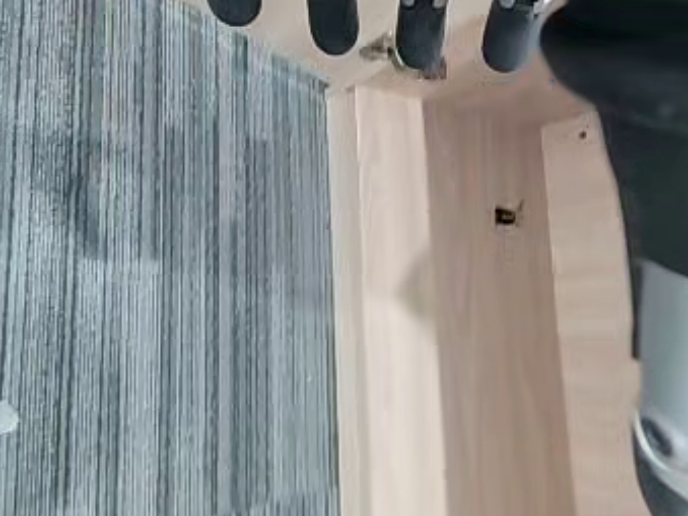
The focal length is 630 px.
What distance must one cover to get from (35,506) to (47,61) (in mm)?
402

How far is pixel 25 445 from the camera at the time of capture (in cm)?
58.0

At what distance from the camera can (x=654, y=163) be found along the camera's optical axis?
2.39 inches

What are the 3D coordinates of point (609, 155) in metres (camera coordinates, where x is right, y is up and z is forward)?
(0.029, 0.011, 0.068)

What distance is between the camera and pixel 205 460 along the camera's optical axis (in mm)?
670

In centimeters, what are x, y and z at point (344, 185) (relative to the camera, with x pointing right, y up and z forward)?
(0.0, 8.7, 75.3)

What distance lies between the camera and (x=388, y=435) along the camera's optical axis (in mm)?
720

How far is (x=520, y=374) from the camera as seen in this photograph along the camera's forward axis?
0.836 metres

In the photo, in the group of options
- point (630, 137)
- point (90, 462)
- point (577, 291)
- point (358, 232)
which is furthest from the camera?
point (577, 291)

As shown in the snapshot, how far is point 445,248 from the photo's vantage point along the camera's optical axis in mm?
791

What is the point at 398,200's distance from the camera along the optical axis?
0.758m

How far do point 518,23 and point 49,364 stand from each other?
1.835ft

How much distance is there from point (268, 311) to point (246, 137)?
0.200 meters

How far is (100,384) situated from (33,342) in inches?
2.81

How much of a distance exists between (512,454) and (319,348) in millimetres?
284

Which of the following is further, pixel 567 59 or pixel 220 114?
pixel 220 114

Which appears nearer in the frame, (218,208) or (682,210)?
(682,210)

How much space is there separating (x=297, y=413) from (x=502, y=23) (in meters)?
0.626

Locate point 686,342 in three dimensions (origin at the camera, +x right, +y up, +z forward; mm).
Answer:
(38, -9, 71)

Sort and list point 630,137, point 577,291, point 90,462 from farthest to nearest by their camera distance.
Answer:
point 577,291 > point 90,462 > point 630,137

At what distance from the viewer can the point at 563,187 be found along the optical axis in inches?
34.70

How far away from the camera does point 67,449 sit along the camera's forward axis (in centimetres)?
59.8

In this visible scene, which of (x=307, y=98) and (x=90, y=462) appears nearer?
(x=90, y=462)
